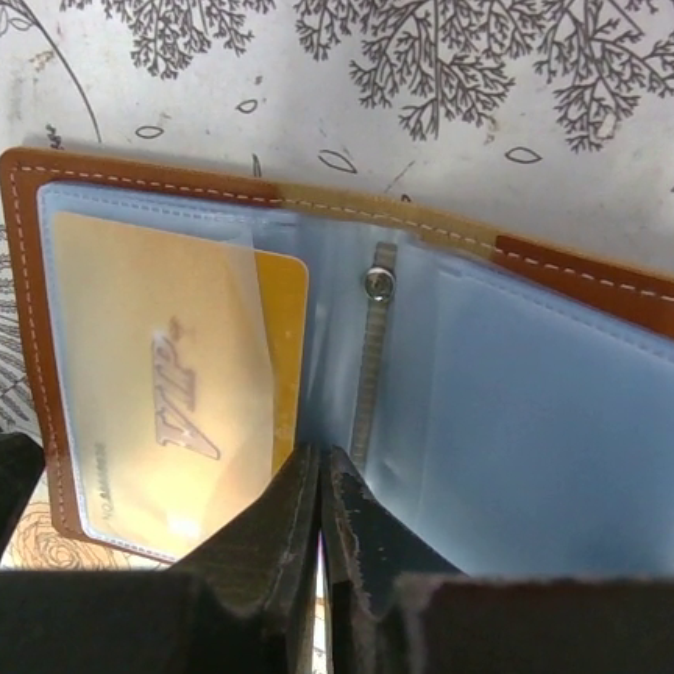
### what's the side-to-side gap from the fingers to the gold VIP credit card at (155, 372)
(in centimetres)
About 3.5 centimetres to the left.

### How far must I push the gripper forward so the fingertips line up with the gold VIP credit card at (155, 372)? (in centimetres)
1.2 centimetres from the fingertips.

